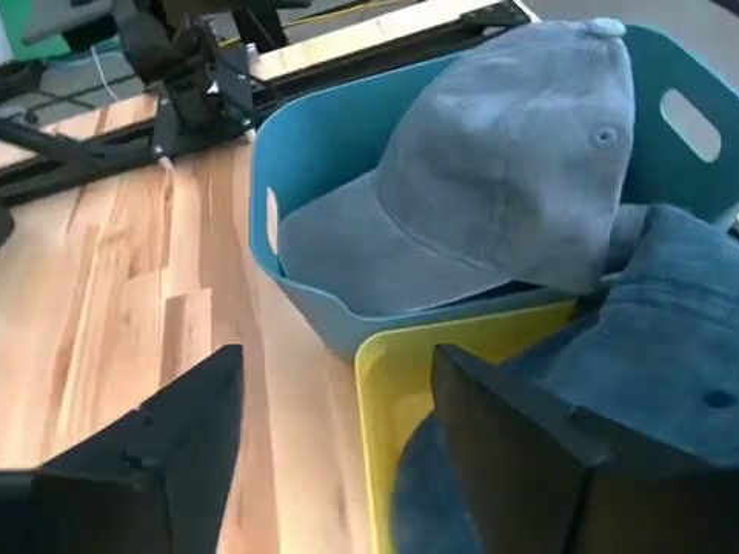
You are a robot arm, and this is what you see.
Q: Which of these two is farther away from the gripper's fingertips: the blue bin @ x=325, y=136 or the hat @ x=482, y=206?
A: blue bin
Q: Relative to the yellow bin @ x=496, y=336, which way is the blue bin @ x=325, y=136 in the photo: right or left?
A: left
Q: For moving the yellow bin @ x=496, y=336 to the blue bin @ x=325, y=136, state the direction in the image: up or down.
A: up
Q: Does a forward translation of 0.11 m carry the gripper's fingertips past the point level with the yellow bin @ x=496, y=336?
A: No.
